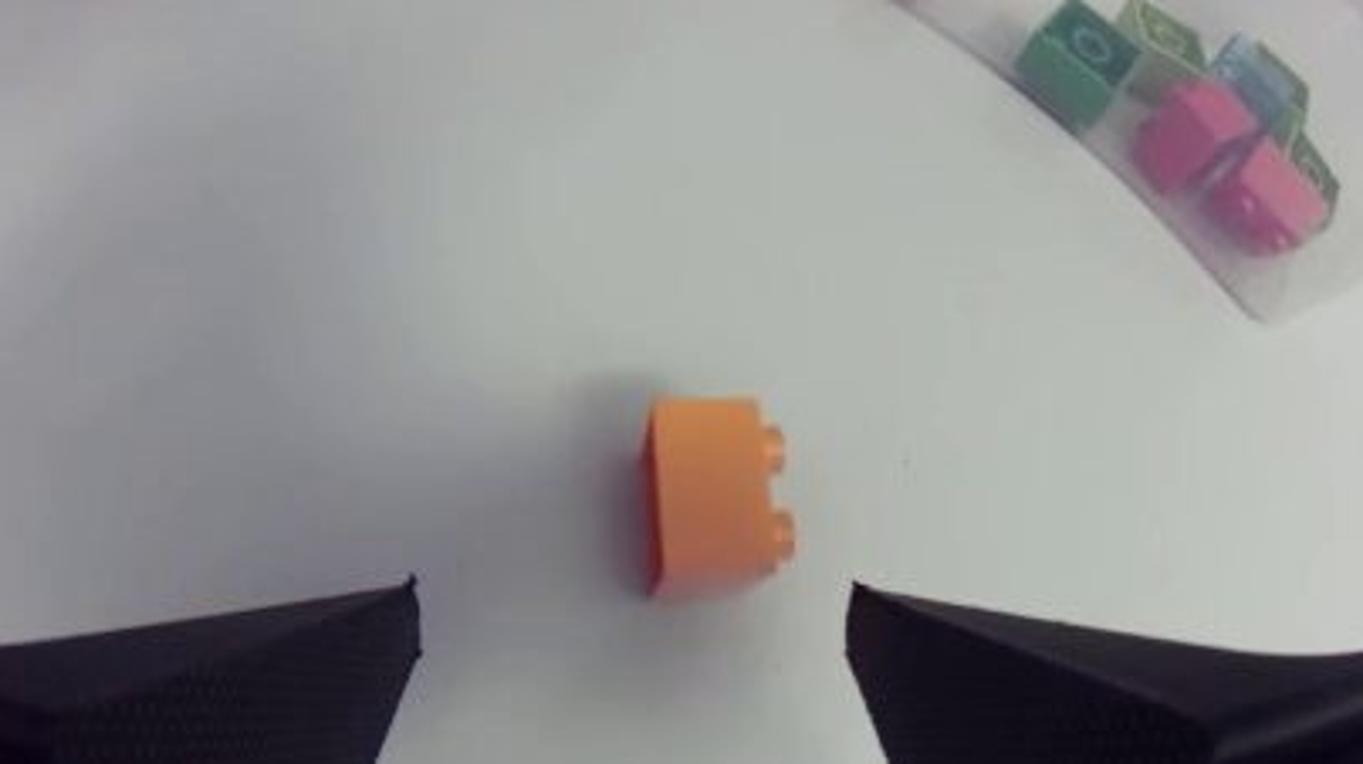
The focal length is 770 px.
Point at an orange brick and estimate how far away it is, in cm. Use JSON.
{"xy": [715, 451], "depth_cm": 13.1}
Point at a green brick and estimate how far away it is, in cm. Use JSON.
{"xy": [1073, 59], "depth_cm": 18.3}
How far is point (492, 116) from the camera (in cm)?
19.2
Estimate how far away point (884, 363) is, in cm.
17.3
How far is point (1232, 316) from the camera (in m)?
0.188
